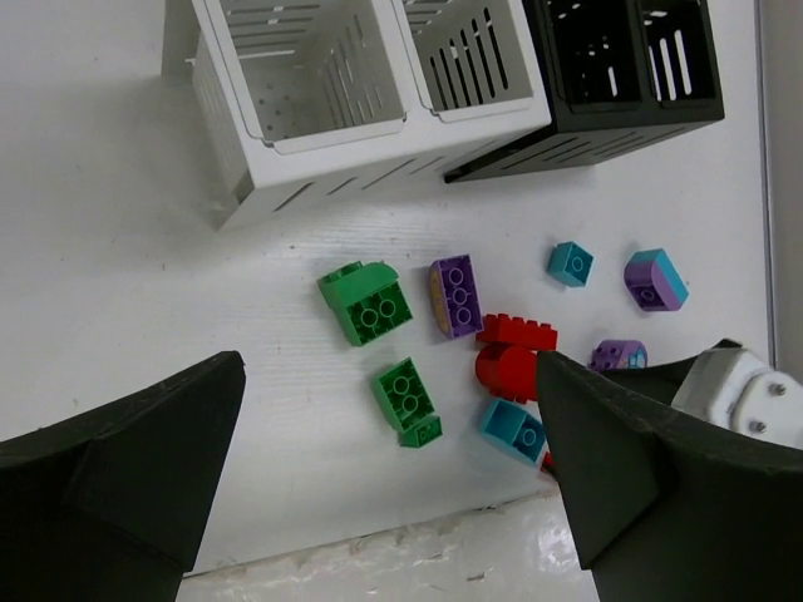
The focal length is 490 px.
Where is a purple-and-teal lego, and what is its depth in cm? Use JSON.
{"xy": [654, 281], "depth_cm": 48.9}
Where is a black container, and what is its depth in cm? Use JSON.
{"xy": [629, 65], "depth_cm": 34.0}
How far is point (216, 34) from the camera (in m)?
0.206
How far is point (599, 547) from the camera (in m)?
0.102
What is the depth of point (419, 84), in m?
0.253
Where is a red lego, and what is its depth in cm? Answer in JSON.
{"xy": [503, 329], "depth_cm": 39.9}
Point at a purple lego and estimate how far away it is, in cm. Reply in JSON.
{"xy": [453, 287], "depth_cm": 39.7}
